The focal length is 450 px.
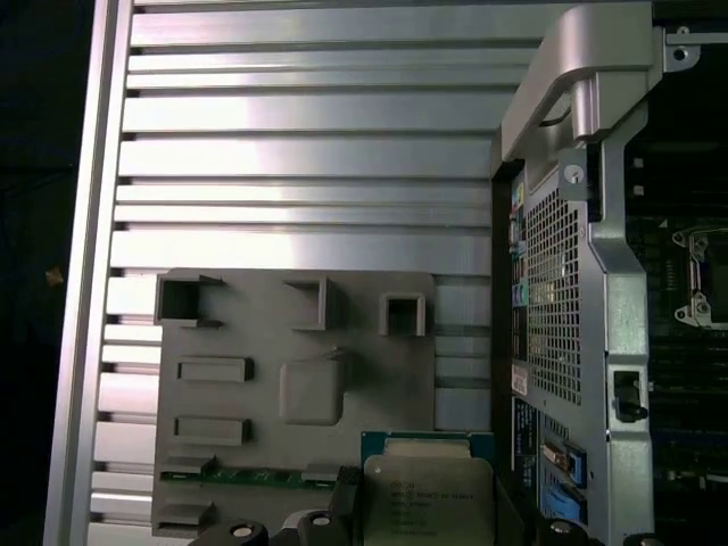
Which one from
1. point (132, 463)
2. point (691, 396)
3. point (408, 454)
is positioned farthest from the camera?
point (132, 463)

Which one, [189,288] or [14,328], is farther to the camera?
[14,328]

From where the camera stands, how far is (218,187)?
1.236ft

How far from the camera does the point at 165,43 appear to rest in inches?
15.46

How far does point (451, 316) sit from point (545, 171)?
12.9cm

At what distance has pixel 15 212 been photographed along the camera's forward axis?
4.210 feet

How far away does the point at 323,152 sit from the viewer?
0.371 meters

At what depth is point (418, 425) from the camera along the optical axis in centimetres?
33.9

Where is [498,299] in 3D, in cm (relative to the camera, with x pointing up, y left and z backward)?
(-1.6, -9.9, -33.1)

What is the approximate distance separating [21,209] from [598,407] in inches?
61.67

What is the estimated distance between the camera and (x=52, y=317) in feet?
4.089

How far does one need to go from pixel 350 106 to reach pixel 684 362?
317mm

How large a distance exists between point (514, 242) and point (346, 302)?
133 mm

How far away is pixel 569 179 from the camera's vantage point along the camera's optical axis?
202 mm

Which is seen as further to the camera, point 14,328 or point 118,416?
point 14,328

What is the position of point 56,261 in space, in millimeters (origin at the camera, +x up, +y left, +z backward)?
(50, 873, -1260)

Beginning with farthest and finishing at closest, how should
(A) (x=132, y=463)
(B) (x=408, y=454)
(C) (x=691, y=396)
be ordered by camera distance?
(A) (x=132, y=463)
(C) (x=691, y=396)
(B) (x=408, y=454)

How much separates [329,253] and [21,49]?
1559 millimetres

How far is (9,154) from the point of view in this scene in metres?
1.307

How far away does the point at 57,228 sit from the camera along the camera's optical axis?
4.165 feet

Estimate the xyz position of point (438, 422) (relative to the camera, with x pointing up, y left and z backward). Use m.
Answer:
(-0.110, -0.056, -0.342)

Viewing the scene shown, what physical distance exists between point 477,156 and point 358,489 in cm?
30.1

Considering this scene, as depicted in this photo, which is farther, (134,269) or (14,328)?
(14,328)
